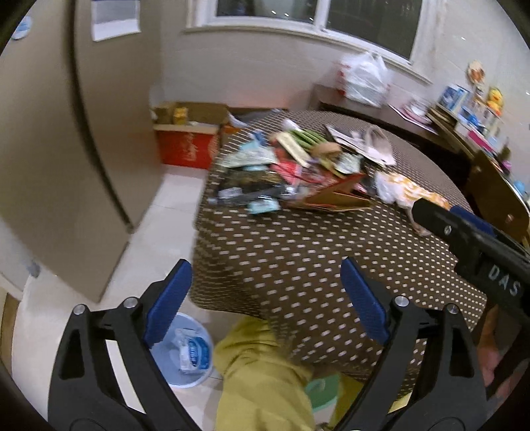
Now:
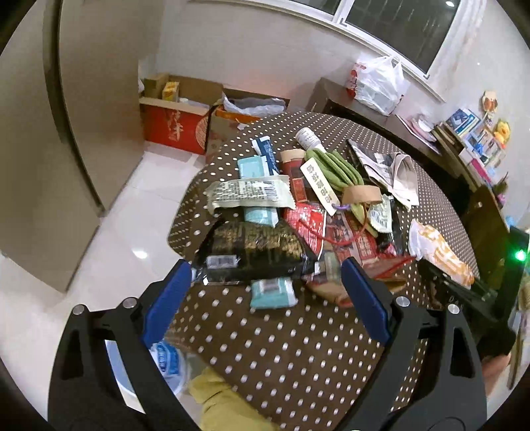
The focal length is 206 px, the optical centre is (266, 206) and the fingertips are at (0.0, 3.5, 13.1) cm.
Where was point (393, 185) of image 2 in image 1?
[365, 150]
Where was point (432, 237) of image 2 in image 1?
[398, 181]
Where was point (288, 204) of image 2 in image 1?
[272, 161]
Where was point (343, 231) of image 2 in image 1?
[315, 176]
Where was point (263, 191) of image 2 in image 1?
[255, 155]
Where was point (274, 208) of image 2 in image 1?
[264, 164]
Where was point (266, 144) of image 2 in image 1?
[259, 134]
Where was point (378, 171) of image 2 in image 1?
[350, 141]
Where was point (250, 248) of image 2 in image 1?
[246, 181]
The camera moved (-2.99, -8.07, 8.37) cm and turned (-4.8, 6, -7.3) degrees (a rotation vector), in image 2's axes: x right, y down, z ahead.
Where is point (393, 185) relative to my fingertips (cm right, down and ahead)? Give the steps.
Same point in image 1: (365, 150)
Lens distortion: too large to triangulate
Depth by eye ≈ 28.1 cm
Right of the camera ≈ 20.1 cm
Down from the camera ≈ -3.3 cm
Offset = (right, down, depth) - fingertips = (20.1, -3.3, 28.1) - (0.0, 3.5, 13.1) = (20.1, -6.8, 15.0) cm
Would the fingertips close on that exact spot? no
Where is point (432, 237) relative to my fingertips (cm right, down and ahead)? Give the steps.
Same point in image 1: (398, 181)
Lens distortion: too large to triangulate
Depth by eye ≈ 19.2 cm
Right of the camera ≈ 20.8 cm
Down from the camera ≈ 4.0 cm
Offset = (right, down, depth) - fingertips = (20.8, 4.0, 19.2) - (0.0, 3.5, 13.1) = (20.8, 0.5, 6.1) cm
Would the fingertips close on that exact spot? no
